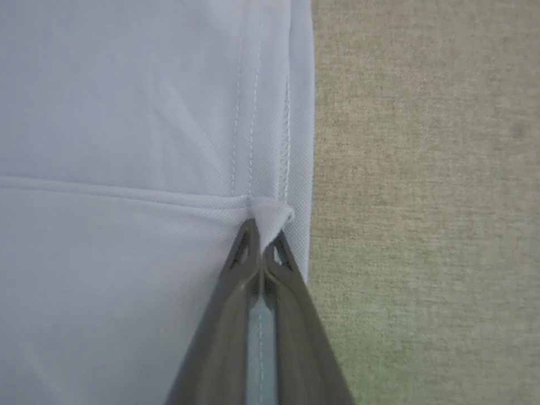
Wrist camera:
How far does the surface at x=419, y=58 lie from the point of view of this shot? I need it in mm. About 108 millimetres
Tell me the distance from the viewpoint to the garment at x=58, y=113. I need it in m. About 0.106 metres
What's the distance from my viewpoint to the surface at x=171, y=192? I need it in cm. About 10.3 centimetres
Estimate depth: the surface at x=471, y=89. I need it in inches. About 4.2 inches
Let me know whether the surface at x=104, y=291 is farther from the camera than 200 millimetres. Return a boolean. False
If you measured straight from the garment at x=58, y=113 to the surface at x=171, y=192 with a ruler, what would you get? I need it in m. About 0.059 metres
